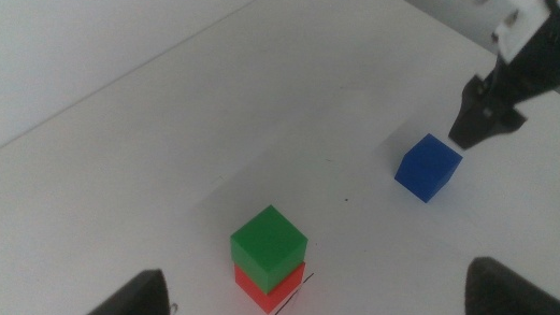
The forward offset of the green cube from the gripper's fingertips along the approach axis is 10.8 inches.
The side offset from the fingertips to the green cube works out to 1.4 inches to the left.
